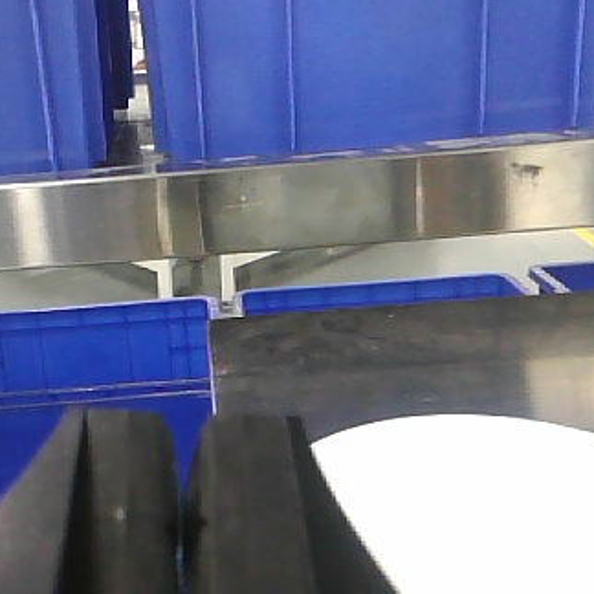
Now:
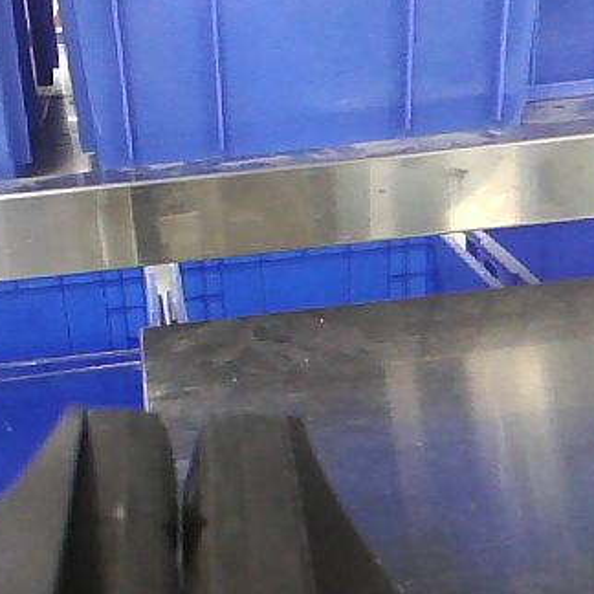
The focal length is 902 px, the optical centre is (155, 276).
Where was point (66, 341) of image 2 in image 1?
[129, 379]
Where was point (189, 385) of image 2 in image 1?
[256, 366]
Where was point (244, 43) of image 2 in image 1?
[318, 44]
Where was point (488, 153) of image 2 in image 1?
[564, 150]
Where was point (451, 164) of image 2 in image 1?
[526, 159]
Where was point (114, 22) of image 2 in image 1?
[192, 22]
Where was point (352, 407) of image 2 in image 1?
[421, 387]
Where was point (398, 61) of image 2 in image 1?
[471, 65]
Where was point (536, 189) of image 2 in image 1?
out of view
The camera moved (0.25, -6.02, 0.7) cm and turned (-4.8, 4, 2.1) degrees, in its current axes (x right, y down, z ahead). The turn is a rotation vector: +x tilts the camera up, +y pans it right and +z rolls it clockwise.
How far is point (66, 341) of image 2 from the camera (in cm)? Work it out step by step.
Same point in image 1: (129, 379)
Lens distortion: small
With the camera's turn undone = (129, 379) rotated by (4.8, -4, -2.1) degrees = (68, 305)
Shift in y = 305 - 341 = -36 px
Pixels from centre = 305 - 276 = 29 px
Depth = (focal length × move down - pixels from centre × move ahead) / shift = (902 × (-6.02) - 29 × 0.7) / (-36) = (-5430.04 - 20.3) / (-36) = -5450.34 / (-36) = 151.4 cm
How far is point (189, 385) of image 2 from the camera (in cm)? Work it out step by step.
Same point in image 1: (256, 366)
Lens distortion: small
With the camera's turn undone = (256, 366) rotated by (4.8, -4, -2.1) degrees = (194, 287)
Shift in y = 287 - 385 = -98 px
Pixels from centre = 287 - 276 = 11 px
Depth = (focal length × move down - pixels from centre × move ahead) / shift = (902 × (-6.02) - 11 × 0.7) / (-98) = (-5430.04 - 7.7) / (-98) = -5437.74 / (-98) = 55.5 cm
